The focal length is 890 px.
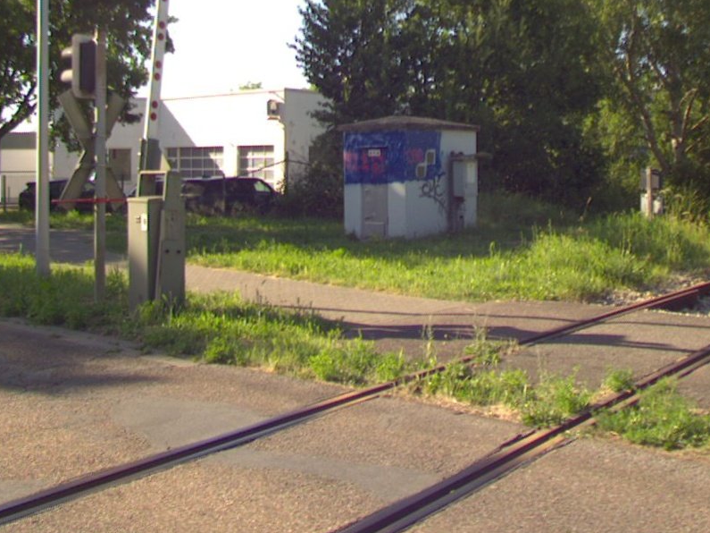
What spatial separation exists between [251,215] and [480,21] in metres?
8.74

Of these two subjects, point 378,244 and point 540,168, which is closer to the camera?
point 378,244

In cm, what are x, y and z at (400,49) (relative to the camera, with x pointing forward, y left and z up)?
(2610, -137, 626)

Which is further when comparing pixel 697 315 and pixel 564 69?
pixel 564 69

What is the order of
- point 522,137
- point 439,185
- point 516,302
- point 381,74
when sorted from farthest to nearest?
point 522,137 → point 381,74 → point 439,185 → point 516,302

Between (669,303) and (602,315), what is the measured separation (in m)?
2.43

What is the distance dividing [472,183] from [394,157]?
2.12m

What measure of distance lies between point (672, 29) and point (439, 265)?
21.9 m

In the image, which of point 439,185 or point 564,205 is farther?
point 564,205

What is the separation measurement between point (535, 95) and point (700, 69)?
26.9ft

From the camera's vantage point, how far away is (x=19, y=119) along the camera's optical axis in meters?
30.3

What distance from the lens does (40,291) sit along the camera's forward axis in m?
9.75

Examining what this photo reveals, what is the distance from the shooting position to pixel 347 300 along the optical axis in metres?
10.8

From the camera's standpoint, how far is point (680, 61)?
32.6 metres

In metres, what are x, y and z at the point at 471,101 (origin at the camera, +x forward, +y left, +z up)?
(26.66, -3.54, 4.85)

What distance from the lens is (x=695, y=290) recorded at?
12733 millimetres

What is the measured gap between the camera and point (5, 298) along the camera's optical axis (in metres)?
9.88

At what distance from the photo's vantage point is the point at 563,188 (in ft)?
91.2

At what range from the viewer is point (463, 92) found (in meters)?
24.9

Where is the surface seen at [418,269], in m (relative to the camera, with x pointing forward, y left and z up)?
(13.23, -0.94, -0.03)

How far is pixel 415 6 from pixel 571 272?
18.3m

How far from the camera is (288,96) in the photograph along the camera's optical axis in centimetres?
4829

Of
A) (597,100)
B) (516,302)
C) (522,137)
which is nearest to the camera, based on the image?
(516,302)
